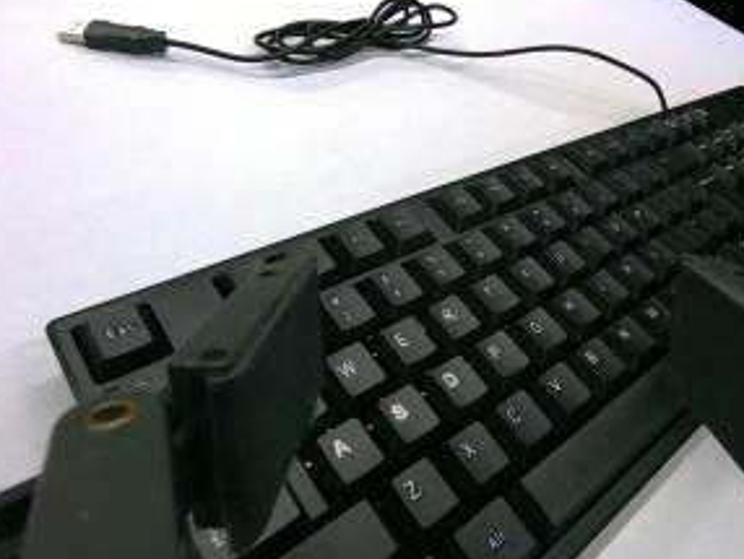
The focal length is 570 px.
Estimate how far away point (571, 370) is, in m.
0.184
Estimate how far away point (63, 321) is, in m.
0.147
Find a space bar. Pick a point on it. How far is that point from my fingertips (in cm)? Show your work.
Where the fingertips would meet: pixel (500, 289), depth: about 11.4 cm
Space bar: pixel (565, 482), depth: about 15.3 cm
Ahead = object depth - fingertip depth = 15.3 - 11.4 = 3.9 cm
Right of the fingertips: about 2.1 cm
Down from the fingertips: about 5.5 cm
Straight-line distance = sqrt(ahead^2 + right^2 + down^2) = sqrt(3.9^2 + 2.1^2 + 5.5^2) = 7.1 cm
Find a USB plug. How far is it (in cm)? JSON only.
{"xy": [97, 35], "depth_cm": 26.2}
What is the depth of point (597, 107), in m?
0.358
